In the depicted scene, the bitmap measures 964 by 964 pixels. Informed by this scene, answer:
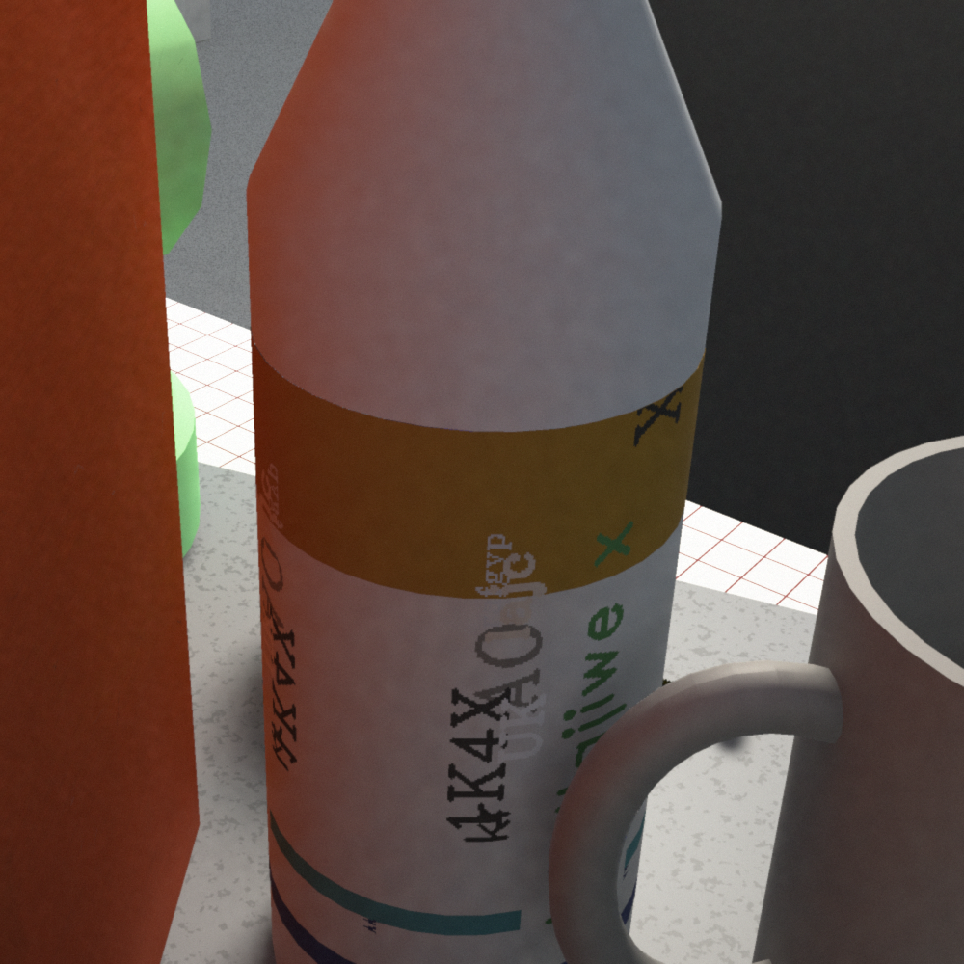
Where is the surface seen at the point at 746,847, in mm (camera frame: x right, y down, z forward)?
(51, 71, 302)

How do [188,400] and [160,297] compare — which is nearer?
[160,297]

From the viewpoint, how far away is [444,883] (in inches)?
9.16

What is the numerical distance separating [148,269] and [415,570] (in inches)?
2.59

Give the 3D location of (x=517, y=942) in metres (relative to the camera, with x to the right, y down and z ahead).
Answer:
(0.005, 0.071, 0.241)

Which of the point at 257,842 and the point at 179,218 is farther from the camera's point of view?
the point at 179,218

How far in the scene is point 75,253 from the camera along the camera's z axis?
0.635 feet

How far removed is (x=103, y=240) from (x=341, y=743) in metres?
0.08

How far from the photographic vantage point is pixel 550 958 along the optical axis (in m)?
0.25

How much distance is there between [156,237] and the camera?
0.775ft

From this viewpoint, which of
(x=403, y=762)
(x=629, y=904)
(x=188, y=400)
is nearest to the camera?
(x=403, y=762)

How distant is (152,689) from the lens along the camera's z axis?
252 mm

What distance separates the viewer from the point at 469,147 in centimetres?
18.2

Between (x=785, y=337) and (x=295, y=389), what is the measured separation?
527 mm

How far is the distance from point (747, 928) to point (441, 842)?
0.272 feet

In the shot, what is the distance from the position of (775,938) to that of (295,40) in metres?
3.02

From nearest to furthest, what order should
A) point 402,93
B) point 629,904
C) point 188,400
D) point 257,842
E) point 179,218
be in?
point 402,93 < point 629,904 < point 257,842 < point 179,218 < point 188,400

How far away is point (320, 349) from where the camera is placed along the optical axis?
196 mm

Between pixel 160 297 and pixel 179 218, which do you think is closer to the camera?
pixel 160 297

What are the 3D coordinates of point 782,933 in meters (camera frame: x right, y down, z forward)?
(0.045, 0.068, 0.233)

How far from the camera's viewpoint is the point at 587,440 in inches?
7.79

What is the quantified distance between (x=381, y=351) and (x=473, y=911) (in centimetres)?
9.3

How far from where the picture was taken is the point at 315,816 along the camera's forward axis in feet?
0.78
